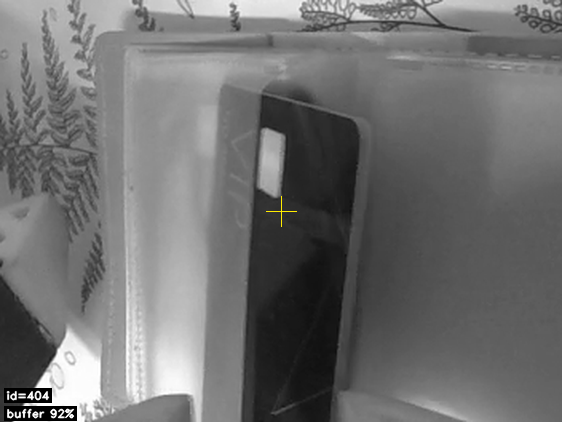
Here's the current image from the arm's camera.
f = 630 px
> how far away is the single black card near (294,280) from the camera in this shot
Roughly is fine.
About 4 in
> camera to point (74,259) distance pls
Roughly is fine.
About 8 in
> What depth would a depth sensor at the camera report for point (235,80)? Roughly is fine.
About 5 in
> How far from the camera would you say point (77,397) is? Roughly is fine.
About 8 in
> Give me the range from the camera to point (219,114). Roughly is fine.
About 5 in
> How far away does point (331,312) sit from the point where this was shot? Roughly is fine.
About 4 in
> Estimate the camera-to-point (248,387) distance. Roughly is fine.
About 5 in
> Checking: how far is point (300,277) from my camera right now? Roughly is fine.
About 4 in
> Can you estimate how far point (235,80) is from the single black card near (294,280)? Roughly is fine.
About 2 in
